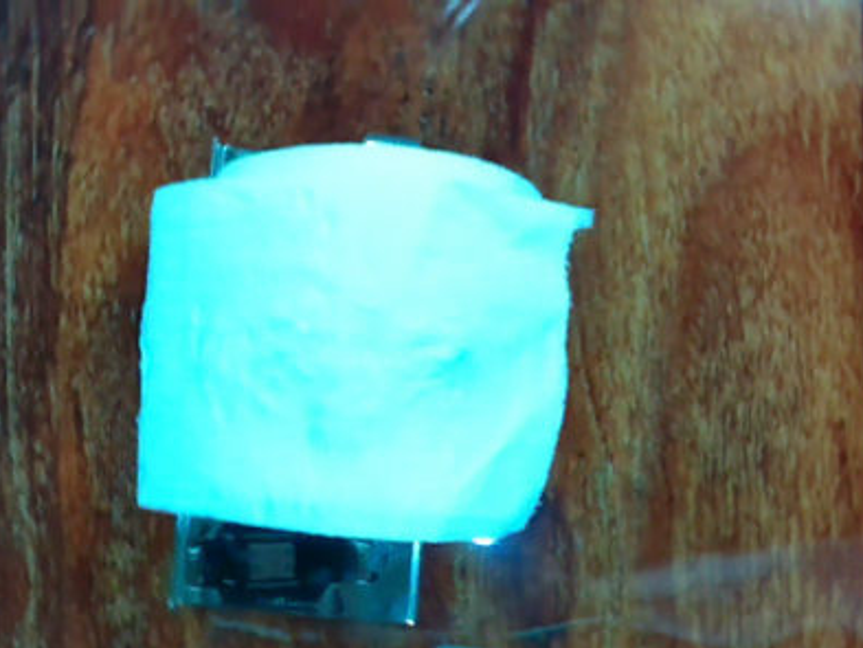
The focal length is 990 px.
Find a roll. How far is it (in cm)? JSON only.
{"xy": [352, 341], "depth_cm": 28.8}
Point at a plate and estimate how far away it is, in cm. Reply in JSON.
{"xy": [220, 576], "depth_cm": 38.9}
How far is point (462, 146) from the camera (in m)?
0.413
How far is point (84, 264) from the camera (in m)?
0.391
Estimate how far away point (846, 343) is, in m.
0.435
